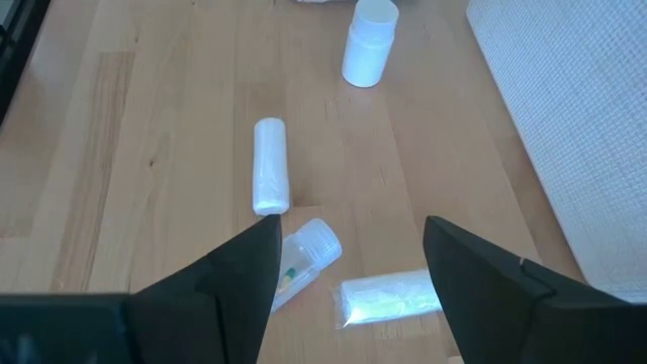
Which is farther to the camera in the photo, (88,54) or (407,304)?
(88,54)

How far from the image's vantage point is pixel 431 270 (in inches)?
3.97

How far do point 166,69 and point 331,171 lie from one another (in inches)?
7.19

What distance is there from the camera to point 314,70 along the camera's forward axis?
321mm

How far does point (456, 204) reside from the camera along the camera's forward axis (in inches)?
10.50

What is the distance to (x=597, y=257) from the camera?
9.22 inches

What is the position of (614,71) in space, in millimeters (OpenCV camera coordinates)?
(192, -74, 215)

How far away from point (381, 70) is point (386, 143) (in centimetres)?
7.0

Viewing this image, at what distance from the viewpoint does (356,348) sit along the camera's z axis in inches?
8.31

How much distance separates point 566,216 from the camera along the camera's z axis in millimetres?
258

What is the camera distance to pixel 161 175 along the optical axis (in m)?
0.25

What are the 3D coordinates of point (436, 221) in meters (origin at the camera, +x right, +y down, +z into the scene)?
(0.034, 0.012, 0.100)

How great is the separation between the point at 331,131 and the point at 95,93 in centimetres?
20.8

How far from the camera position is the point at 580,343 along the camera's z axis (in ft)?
0.16

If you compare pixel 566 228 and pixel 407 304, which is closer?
pixel 407 304

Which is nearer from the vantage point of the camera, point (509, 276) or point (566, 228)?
point (509, 276)

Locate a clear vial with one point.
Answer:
[304,254]

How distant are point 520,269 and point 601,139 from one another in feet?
0.74
